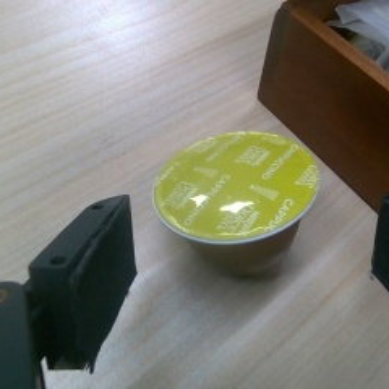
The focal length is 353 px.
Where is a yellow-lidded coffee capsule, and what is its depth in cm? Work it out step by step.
Pixel: (235, 190)
Edges: (154, 187), (318, 187)
Size in the image = 318 - 154 = 164 px
Real size ≈ 5.3 cm
Depth = focal length · real size / size in the image = 353 · 5.3 / 164 = 11.4 cm
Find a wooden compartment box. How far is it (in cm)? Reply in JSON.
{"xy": [378, 154], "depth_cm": 13.4}
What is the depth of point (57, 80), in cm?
17.5
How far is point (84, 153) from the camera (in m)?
0.156
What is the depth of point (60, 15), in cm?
19.7
